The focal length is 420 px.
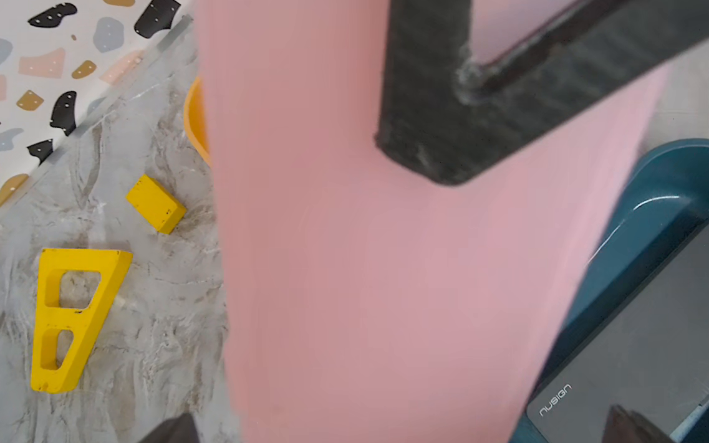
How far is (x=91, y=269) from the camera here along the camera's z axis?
1.452 ft

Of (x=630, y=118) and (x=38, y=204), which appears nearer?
(x=630, y=118)

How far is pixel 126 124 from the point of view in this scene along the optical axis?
1.629 ft

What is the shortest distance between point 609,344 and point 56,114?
60.4cm

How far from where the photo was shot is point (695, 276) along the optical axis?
262 mm

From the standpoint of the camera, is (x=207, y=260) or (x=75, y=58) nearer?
(x=207, y=260)

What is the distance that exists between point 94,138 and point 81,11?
0.414ft

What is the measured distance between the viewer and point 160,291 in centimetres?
43.0

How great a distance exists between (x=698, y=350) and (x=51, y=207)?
60.9 centimetres

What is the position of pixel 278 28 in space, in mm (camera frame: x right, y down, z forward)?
(-11, -27, 64)

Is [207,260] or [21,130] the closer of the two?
[207,260]

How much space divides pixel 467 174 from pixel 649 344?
0.282 meters

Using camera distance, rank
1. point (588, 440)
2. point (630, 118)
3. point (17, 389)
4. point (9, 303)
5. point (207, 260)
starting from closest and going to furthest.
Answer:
point (630, 118) < point (588, 440) < point (207, 260) < point (17, 389) < point (9, 303)

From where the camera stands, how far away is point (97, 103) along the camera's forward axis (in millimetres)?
543

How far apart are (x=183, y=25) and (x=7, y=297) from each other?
13.24 inches

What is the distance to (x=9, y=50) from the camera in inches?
18.00

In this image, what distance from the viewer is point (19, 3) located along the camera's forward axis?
1.437ft

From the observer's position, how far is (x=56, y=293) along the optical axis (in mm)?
462

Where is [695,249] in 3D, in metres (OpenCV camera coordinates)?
(0.236, 0.018, 0.265)

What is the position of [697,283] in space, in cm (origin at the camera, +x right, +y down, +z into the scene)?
(23.2, 3.9, 26.0)

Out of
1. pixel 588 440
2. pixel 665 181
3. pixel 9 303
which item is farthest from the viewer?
pixel 9 303

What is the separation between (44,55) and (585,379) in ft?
1.923

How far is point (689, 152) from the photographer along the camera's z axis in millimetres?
251
